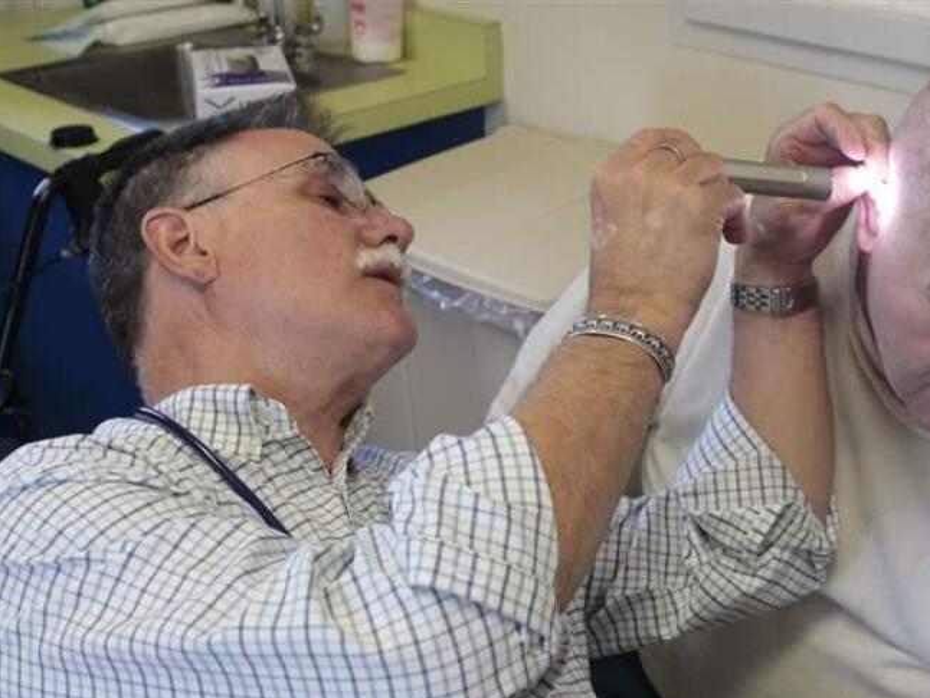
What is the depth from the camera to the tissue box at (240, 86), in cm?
219.7
